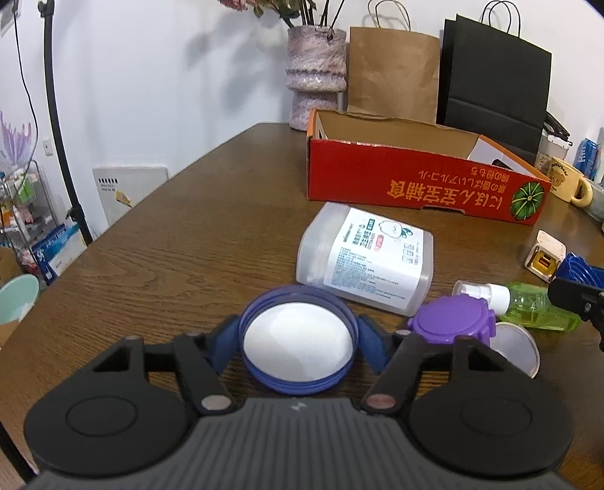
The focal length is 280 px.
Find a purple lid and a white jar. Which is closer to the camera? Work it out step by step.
Purple lid: at (449, 317), depth ≈ 13.8 cm
White jar: at (376, 261), depth ≈ 15.8 cm
Compare the depths: 13.8 < 15.8
Closer: purple lid
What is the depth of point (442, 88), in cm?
48.5
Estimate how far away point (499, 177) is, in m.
0.261
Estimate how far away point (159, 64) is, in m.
0.630
